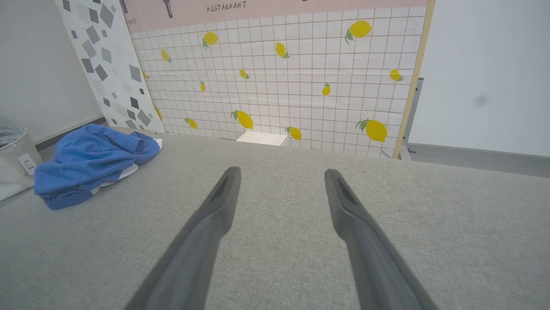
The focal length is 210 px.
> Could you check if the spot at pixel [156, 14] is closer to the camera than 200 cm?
Yep
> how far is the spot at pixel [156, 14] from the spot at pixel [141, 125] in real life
~70.1 cm
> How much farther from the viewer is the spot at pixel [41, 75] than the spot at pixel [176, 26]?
~43.7 cm
